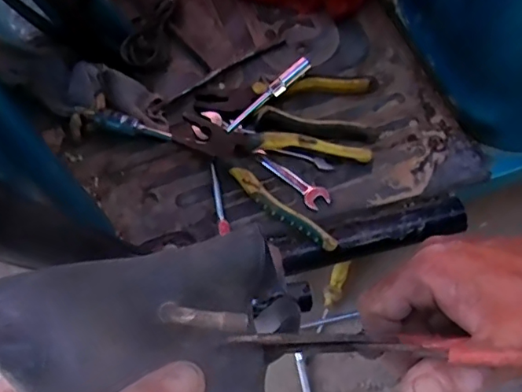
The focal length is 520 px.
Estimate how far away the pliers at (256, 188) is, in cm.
52.8
